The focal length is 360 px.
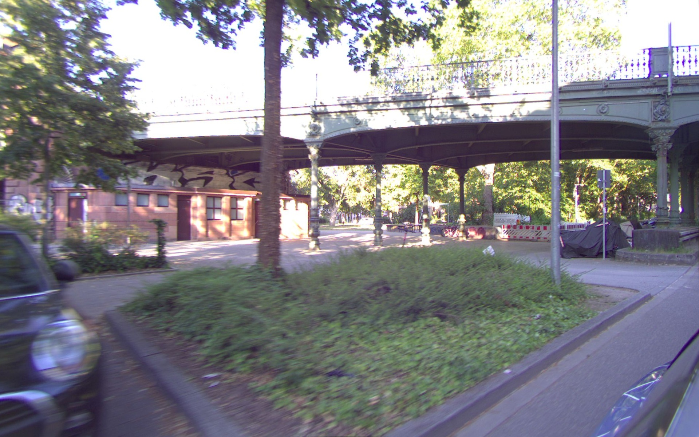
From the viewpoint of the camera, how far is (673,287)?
7393 millimetres

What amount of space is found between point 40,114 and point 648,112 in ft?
62.7

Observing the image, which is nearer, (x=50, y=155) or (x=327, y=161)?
(x=50, y=155)

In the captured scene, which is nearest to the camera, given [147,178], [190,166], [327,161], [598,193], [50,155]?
[50,155]

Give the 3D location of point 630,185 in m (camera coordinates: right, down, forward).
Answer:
(42.79, -4.15, 54.18)

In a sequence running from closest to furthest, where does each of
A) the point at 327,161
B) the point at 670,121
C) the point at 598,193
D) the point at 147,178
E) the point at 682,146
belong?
the point at 670,121 < the point at 682,146 < the point at 147,178 < the point at 327,161 < the point at 598,193

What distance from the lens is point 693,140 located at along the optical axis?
62.4 feet

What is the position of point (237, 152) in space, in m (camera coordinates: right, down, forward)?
(-7.15, -3.97, 24.15)

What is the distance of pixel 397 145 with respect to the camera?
61.4 ft

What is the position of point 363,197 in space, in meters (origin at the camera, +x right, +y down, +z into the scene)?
(3.15, -2.64, 59.95)

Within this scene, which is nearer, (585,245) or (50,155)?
(50,155)

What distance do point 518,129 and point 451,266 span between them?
14.3m

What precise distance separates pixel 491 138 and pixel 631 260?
8.10m

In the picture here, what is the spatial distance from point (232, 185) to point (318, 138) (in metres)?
10.7

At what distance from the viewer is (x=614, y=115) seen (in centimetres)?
1374

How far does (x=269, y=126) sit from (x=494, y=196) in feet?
103

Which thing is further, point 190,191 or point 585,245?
point 190,191

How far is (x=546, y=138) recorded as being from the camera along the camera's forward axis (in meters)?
20.4

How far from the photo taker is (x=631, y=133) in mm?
16616

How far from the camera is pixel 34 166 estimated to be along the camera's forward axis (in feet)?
30.1

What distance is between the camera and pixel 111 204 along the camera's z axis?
17.1 metres

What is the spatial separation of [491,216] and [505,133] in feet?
45.6

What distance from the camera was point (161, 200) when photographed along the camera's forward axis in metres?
18.8
